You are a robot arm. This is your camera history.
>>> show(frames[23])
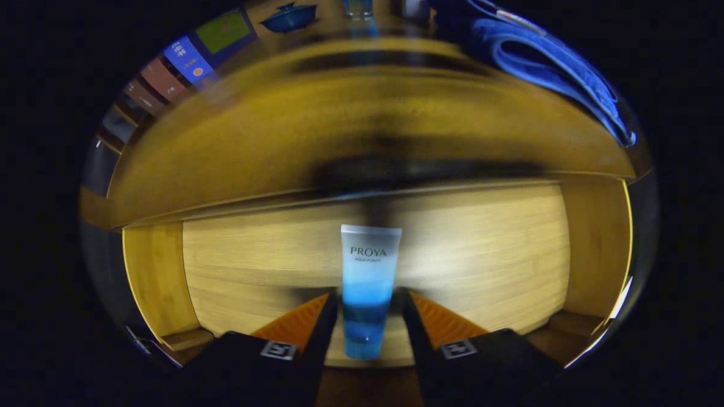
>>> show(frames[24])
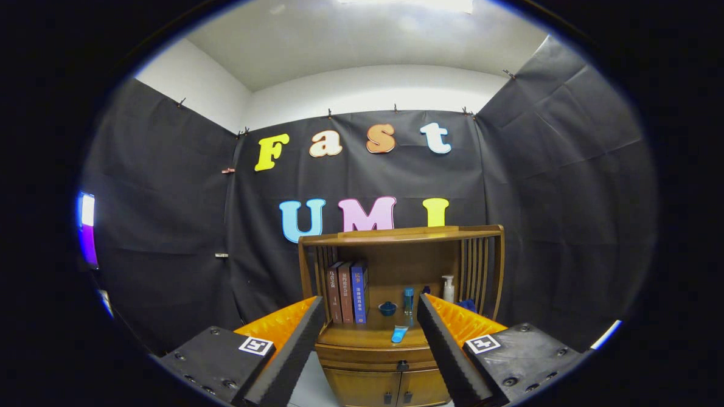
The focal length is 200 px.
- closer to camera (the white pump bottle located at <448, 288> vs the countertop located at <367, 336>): The countertop
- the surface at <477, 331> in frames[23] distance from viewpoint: 60 millimeters
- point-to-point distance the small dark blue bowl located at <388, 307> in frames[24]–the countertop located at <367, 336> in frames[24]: 183 millimeters
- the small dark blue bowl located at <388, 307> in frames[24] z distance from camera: 671 millimeters
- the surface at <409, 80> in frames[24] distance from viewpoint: 1690 millimeters
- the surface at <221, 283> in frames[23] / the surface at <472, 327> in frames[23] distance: 194 millimeters
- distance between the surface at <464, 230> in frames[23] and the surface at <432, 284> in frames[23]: 46 millimeters
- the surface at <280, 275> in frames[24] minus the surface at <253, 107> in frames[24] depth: -725 millimeters
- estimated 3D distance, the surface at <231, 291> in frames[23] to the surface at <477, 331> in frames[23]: 184 millimeters
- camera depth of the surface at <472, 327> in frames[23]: 65 millimeters
